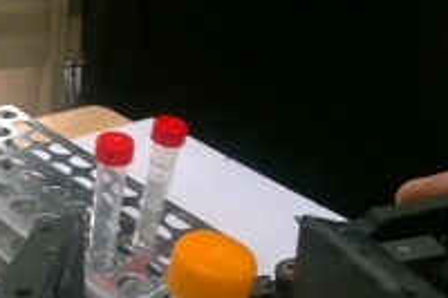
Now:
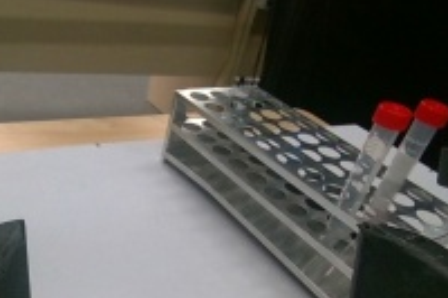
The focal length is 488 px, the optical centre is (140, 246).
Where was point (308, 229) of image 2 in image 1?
hidden
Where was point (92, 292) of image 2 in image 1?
out of view
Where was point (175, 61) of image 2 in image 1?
out of view
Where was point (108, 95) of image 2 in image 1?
out of view
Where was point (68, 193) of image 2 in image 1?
out of view
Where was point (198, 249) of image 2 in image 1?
out of view
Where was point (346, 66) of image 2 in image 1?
[162, 42]
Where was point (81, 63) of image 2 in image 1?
out of view
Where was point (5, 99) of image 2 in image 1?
out of view
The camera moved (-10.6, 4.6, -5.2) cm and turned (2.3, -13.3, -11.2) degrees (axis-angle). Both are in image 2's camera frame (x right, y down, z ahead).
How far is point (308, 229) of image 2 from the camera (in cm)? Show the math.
Same point in image 1: hidden, so can't triangulate
Estimated depth ≈ 34.6 cm
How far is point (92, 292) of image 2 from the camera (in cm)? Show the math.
Same point in image 1: out of view, so can't triangulate
Estimated depth ≈ 32.2 cm
